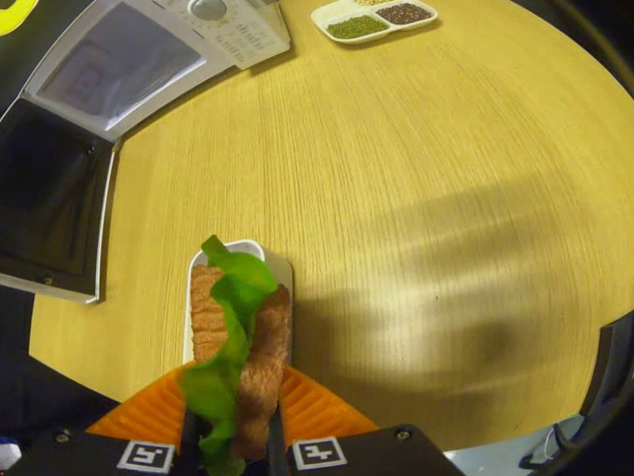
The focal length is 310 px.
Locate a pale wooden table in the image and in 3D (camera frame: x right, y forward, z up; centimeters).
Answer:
(421, 180), at (8.3, 21.8, 4.9)

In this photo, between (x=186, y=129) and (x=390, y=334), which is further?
(x=186, y=129)

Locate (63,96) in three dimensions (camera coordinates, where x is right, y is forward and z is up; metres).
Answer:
(-0.394, 0.307, 0.282)

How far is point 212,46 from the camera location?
296 millimetres

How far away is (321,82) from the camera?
28.8cm

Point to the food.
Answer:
[239,338]

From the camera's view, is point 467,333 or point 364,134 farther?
point 364,134

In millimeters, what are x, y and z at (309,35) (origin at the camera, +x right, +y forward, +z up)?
(16, 325, 311)

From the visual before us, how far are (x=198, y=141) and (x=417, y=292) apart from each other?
1.020ft

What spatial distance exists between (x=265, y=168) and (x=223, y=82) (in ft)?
0.683

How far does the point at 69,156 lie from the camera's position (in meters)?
0.328

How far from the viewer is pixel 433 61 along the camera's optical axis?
240 mm

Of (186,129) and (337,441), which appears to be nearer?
(337,441)

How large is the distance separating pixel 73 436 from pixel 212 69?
1.474 ft

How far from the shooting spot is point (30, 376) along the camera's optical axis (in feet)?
1.926

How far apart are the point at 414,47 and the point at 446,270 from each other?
0.261 metres

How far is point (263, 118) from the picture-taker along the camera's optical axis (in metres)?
0.302

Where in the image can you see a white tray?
(197,292)

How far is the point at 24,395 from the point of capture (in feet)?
1.710

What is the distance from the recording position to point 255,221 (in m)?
0.261
